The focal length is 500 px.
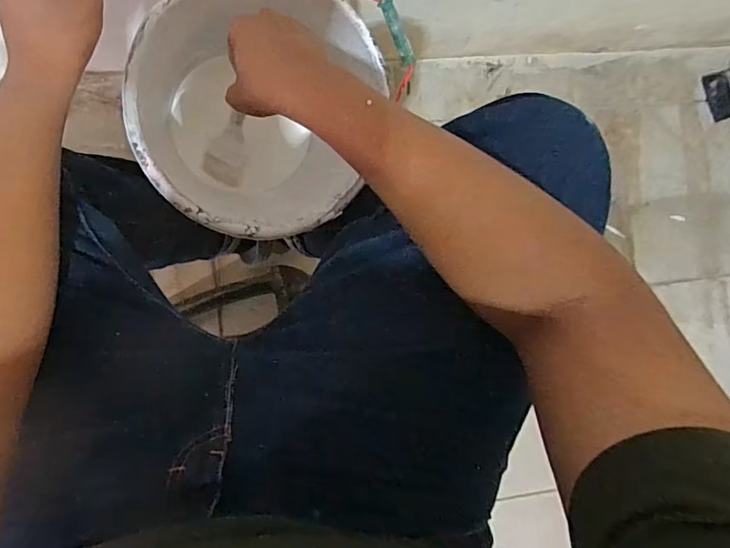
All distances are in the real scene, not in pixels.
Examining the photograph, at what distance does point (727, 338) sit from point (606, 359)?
3.692 ft

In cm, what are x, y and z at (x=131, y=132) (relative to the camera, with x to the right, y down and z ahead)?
(-23.2, -14.0, 45.8)

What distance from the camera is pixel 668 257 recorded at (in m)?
1.20

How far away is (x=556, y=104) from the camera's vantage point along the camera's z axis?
424mm

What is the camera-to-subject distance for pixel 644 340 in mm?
315

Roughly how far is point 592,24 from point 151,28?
84.9cm

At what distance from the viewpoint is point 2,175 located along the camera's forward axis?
0.31 metres

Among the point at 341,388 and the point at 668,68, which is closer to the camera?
the point at 341,388

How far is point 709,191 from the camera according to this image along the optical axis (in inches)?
47.13

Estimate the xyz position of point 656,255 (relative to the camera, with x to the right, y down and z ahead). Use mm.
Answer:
(621, -51, 1198)

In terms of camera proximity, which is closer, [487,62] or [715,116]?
[487,62]

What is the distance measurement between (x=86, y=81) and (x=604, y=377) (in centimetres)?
92.0

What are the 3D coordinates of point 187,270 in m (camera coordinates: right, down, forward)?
(-0.344, -0.008, 0.931)

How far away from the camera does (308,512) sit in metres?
0.38

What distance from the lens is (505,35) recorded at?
958 millimetres

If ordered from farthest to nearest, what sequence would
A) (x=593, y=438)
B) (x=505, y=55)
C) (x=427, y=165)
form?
(x=505, y=55), (x=427, y=165), (x=593, y=438)

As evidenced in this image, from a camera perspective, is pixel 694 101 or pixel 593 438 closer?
pixel 593 438

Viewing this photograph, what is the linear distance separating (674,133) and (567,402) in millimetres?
1083

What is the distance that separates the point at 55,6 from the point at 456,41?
758 millimetres

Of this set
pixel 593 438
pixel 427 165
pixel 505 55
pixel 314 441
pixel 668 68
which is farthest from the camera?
pixel 668 68

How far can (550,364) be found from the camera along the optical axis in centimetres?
33.7

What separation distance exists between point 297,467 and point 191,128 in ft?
1.54

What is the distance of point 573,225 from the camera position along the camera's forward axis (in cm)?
34.6
